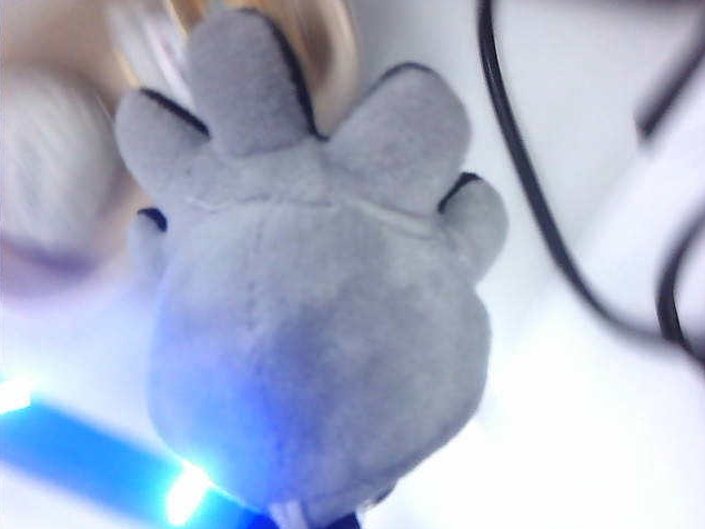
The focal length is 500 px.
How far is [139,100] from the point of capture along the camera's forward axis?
3.81 inches

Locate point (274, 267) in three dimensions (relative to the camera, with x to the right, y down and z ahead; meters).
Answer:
(-0.011, 0.000, 0.071)

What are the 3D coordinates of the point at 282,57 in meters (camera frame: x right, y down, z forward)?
(-0.011, -0.033, 0.080)

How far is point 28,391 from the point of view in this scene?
0.828ft

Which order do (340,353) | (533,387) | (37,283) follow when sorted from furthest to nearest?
(533,387) → (37,283) → (340,353)

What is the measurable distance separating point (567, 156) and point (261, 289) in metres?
0.208

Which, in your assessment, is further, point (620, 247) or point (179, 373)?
point (620, 247)

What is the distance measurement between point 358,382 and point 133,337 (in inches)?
8.21

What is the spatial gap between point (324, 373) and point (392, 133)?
1.46 inches

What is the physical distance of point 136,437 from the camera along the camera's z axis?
0.821 feet

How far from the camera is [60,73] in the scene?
0.738ft

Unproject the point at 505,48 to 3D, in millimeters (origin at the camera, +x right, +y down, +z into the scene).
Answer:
(72, -102, 238)

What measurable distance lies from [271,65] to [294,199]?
0.87 inches

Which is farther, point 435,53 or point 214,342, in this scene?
point 435,53

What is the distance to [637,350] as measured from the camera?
0.234 meters

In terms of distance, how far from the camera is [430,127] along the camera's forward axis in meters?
0.077

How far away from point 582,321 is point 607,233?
0.042 m

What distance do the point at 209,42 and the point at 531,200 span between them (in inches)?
7.36

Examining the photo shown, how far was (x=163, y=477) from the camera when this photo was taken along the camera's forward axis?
0.251m

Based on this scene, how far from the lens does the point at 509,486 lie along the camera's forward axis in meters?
0.241

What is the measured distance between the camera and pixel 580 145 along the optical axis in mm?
236

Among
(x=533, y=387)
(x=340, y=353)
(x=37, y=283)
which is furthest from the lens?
(x=533, y=387)
